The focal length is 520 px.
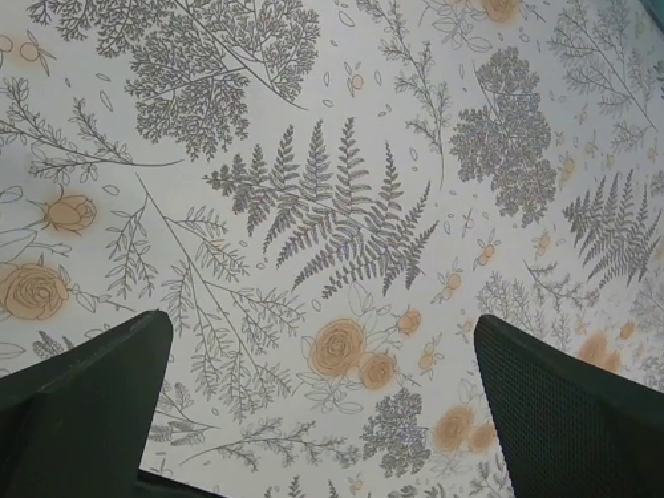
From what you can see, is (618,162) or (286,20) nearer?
(286,20)

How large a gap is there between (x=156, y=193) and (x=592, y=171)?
1.106 ft

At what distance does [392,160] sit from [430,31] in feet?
0.25

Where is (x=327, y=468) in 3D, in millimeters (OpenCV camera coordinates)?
(-3, 149, 350)

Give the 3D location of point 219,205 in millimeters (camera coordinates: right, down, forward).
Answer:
(-57, -22, 264)

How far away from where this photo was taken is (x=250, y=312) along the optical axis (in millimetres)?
289

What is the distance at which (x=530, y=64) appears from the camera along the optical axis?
350 millimetres

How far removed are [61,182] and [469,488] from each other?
0.40 metres

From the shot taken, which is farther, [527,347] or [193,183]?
[193,183]

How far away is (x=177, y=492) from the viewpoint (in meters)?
0.29

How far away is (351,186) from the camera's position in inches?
11.87

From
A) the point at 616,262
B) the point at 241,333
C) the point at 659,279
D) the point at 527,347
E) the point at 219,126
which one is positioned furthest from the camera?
the point at 659,279

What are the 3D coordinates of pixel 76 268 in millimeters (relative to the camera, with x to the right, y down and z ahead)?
(-118, 9, 237)

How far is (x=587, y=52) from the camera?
0.38 meters

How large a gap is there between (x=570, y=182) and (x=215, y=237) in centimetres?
28.3

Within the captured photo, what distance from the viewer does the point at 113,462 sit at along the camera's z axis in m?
0.11

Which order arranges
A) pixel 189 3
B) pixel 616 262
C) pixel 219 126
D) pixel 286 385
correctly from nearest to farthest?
pixel 189 3 → pixel 219 126 → pixel 286 385 → pixel 616 262

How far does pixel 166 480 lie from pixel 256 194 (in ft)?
0.56

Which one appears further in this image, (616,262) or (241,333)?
(616,262)

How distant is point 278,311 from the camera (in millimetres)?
298

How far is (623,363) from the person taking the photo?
0.52 m

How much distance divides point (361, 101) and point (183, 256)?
0.13 m

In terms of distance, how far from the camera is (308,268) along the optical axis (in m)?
0.30
